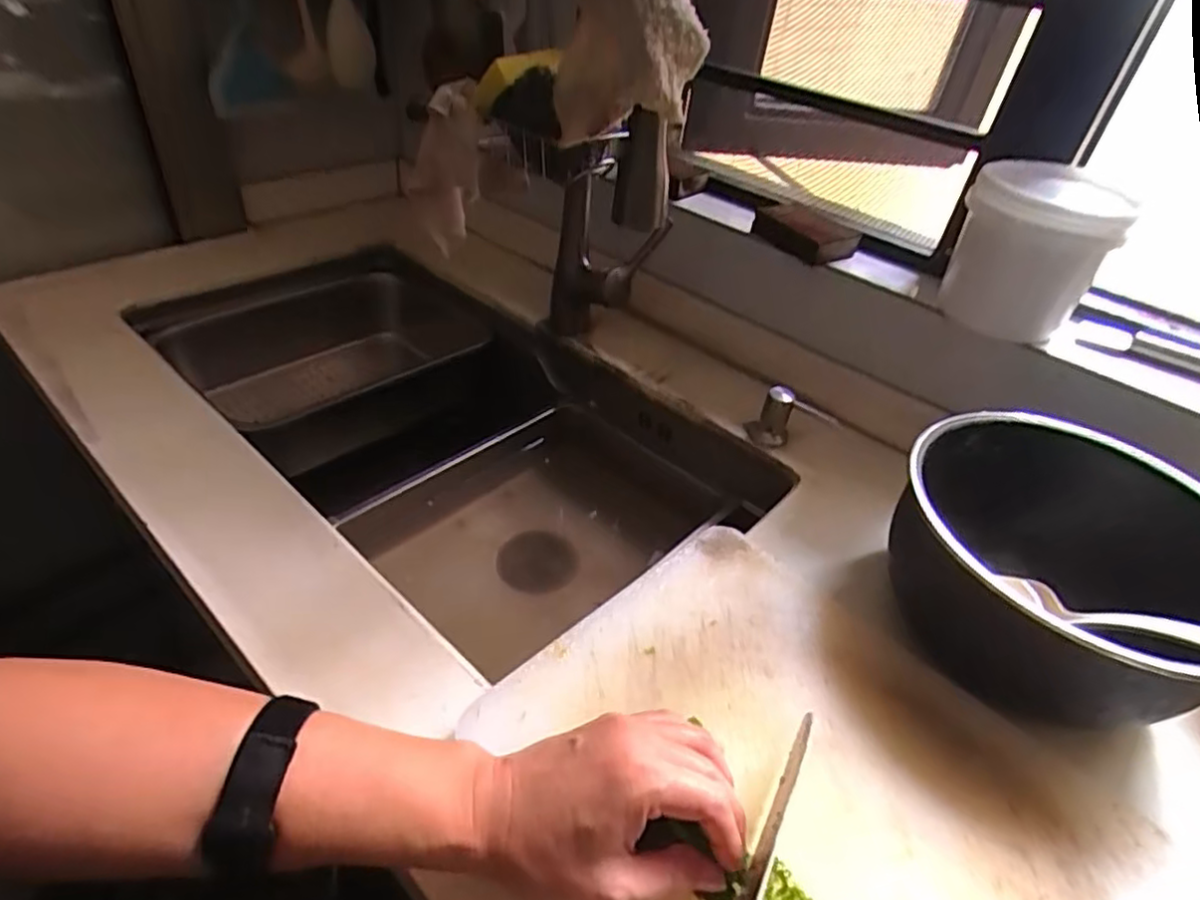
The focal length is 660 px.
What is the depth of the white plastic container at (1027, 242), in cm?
62.3
